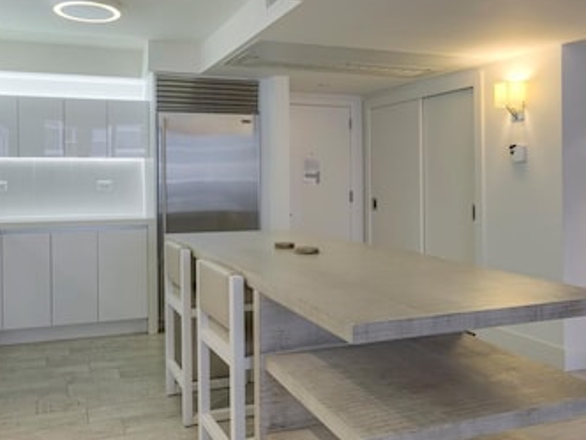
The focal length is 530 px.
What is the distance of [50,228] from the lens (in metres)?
4.18

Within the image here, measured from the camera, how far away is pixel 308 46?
360cm

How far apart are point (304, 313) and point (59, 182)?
158 inches

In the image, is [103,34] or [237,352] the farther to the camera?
[103,34]

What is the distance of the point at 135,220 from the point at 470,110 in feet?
9.66

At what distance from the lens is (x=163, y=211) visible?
454 cm

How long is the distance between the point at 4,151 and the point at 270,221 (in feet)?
7.85

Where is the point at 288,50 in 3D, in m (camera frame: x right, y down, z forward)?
(-0.04, -1.18, 3.66)

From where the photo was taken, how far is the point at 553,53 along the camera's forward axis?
3.68 metres

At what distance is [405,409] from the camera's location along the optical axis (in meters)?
1.45

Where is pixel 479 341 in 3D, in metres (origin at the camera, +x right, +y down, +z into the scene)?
(0.65, 0.43, 1.98)

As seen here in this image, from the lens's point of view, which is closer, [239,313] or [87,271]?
[239,313]

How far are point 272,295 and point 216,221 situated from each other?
10.1 ft

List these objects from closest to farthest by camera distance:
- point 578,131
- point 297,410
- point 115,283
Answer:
point 297,410
point 578,131
point 115,283

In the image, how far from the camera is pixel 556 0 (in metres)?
2.68

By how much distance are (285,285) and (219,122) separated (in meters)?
3.20

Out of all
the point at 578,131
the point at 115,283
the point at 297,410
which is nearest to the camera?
the point at 297,410

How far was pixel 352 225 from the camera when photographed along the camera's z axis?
237 inches

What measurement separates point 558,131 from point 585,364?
5.23ft

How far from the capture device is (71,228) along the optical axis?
4.26m

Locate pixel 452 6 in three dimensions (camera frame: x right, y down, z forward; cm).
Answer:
(79, -108, 272)

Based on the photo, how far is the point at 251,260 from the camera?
7.47 ft
